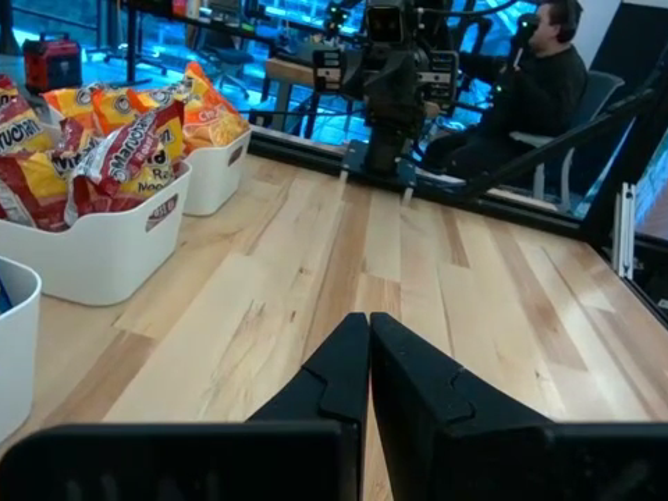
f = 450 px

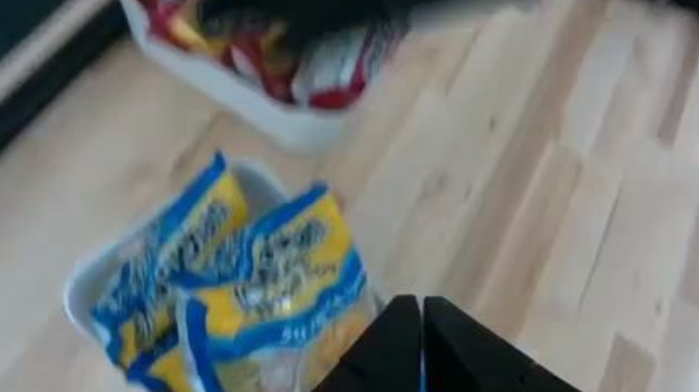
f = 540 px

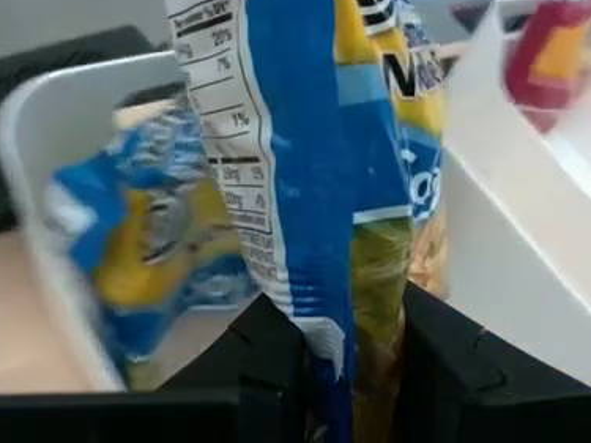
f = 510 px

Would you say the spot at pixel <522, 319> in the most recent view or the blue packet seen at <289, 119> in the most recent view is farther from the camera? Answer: spot at pixel <522, 319> in the most recent view
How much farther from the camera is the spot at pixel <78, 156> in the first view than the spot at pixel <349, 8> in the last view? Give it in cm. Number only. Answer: 28.2
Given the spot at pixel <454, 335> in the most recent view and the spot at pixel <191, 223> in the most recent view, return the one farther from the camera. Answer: spot at pixel <191, 223> in the most recent view
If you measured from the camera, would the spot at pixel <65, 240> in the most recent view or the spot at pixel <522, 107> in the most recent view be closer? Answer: spot at pixel <65, 240> in the most recent view
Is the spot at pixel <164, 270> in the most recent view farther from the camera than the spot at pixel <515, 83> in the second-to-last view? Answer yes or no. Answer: No
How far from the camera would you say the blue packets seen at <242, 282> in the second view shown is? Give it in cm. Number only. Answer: 28.9
